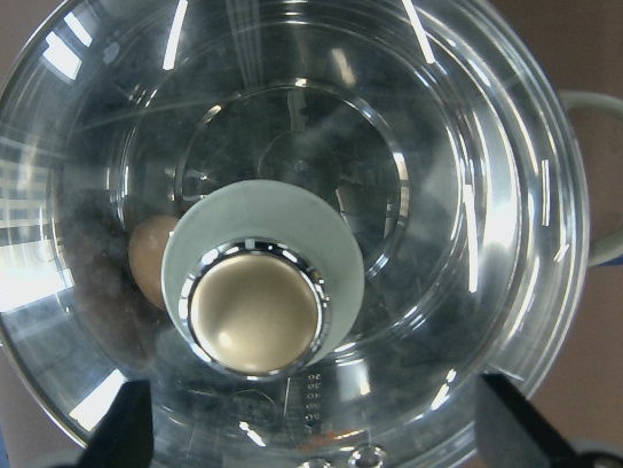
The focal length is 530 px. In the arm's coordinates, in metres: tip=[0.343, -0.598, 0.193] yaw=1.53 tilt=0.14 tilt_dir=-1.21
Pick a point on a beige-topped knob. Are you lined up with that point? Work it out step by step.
Beige-topped knob: at (255, 318)
Where the gripper would land: (327, 239)
Offset right in the image ≈ -0.014 m
Offset up in the image ≈ 0.025 m (measured in the arm's xy plane; from this camera angle, the point appears below the landing spot)
Image right, in the arm's axes = (cos(yaw), sin(yaw)) = (cos(1.53), sin(1.53)) = (0.041, 0.999)
Image up, in the arm's axes = (-sin(yaw), cos(yaw)) = (-0.999, 0.041)
Move = offset right * image right + offset up * image up = -0.014 * (0.041, 0.999) + 0.025 * (-0.999, 0.041) = (-0.026, -0.013) m
New position = tip + move = (0.343, -0.598) + (-0.026, -0.013) = (0.317, -0.611) m
Distance to move = sqrt((-0.026)^2 + (-0.013)^2) = 0.029 m
Lined up (within 0.02 m)? 0.029 >= 0.02, so no
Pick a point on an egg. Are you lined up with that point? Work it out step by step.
Egg: at (150, 235)
Where the gripper would land: (327, 239)
Offset right in the image ≈ -0.091 m
Offset up in the image ≈ 0.018 m
Image right, in the arm's axes = (cos(yaw), sin(yaw)) = (cos(1.53), sin(1.53)) = (0.041, 0.999)
Image up, in the arm's axes = (-sin(yaw), cos(yaw)) = (-0.999, 0.041)
Move = offset right * image right + offset up * image up = -0.091 * (0.041, 0.999) + 0.018 * (-0.999, 0.041) = (-0.022, -0.090) m
New position = tip + move = (0.343, -0.598) + (-0.022, -0.090) = (0.321, -0.688) m
Distance to move = sqrt((-0.022)^2 + (-0.090)^2) = 0.093 m
Lined up (within 0.02 m)? 0.093 >= 0.02, so no
